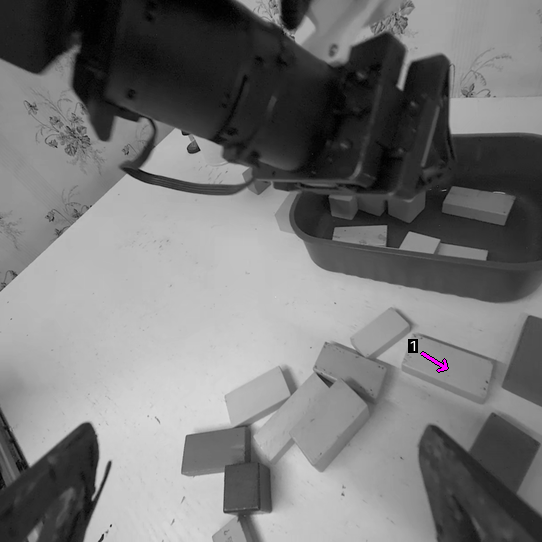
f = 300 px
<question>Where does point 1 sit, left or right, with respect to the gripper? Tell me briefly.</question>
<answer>Right.</answer>
